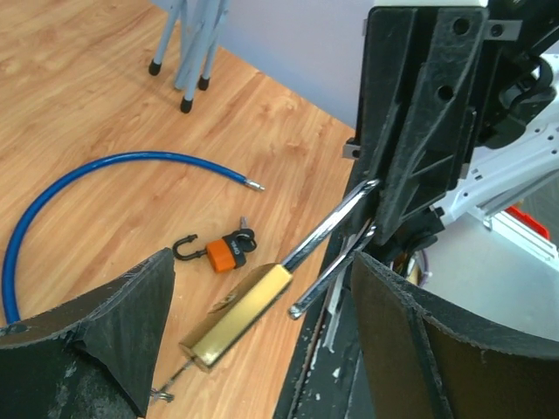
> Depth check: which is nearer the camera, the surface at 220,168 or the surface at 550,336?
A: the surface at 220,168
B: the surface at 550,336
A
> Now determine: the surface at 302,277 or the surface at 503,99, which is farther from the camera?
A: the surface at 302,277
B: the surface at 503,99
A
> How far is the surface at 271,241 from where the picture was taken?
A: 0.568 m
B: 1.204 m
A
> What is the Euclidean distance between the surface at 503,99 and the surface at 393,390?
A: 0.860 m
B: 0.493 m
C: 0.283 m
C
